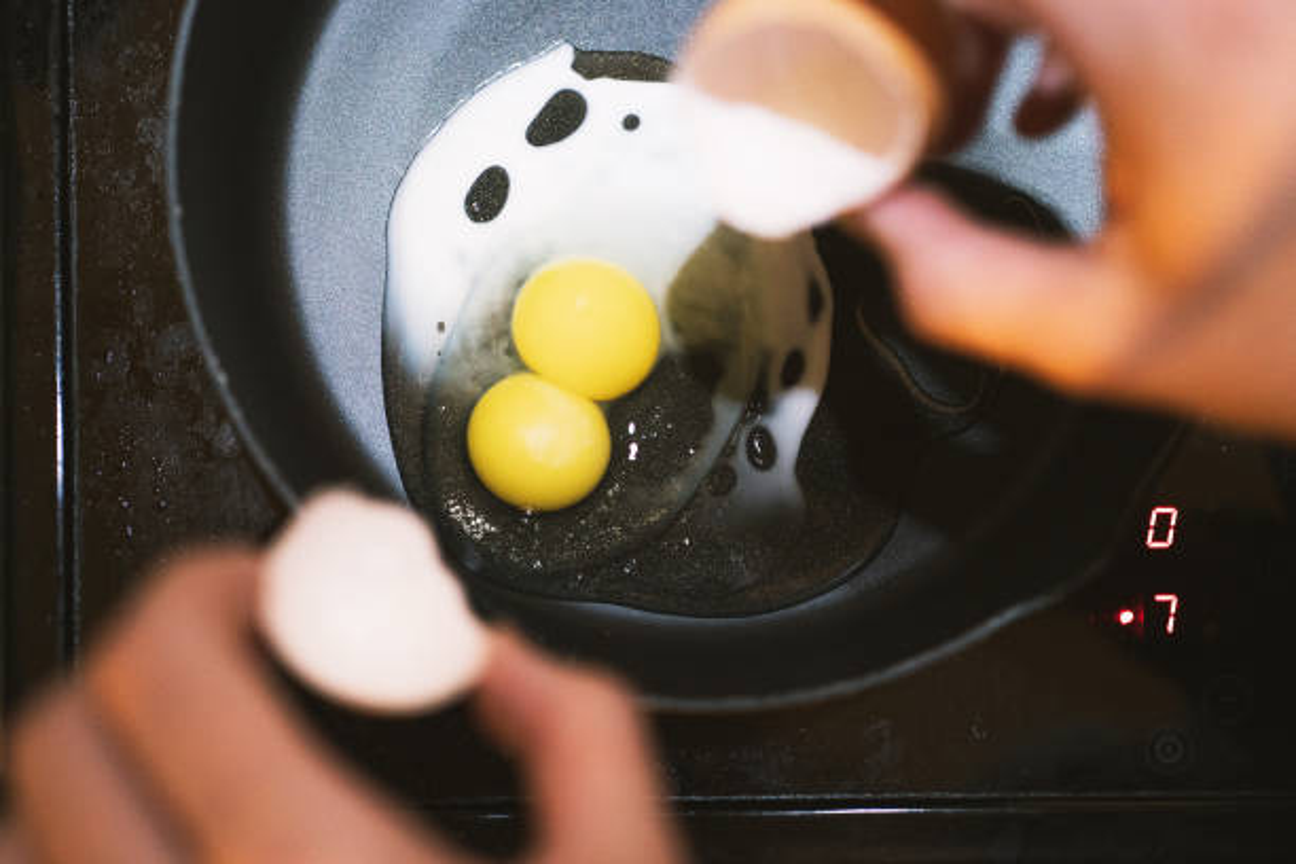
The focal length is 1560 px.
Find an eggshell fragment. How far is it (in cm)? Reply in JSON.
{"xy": [369, 608], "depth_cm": 28.3}
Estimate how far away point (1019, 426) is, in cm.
37.2
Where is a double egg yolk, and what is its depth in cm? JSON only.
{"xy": [564, 384], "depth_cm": 36.9}
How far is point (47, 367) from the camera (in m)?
0.35
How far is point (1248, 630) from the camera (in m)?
0.36
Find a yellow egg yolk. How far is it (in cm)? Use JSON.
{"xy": [587, 329], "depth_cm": 36.4}
